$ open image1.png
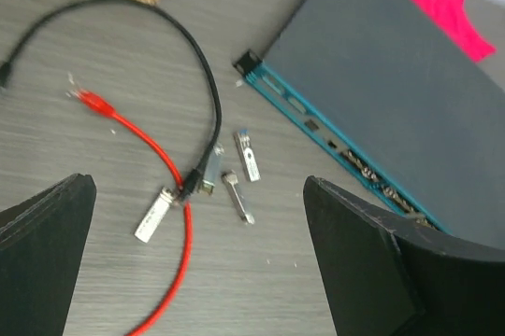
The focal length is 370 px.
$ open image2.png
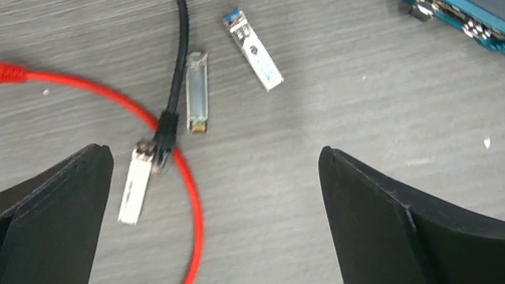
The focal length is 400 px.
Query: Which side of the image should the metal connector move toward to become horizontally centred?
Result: right
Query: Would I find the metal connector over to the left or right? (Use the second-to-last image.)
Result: left
